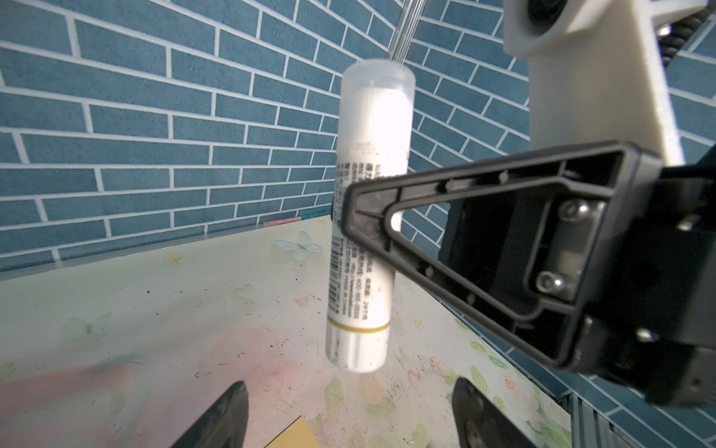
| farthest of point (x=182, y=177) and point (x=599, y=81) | point (x=182, y=177) |
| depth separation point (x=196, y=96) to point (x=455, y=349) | 14cm |
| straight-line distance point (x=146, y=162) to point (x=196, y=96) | 12cm |
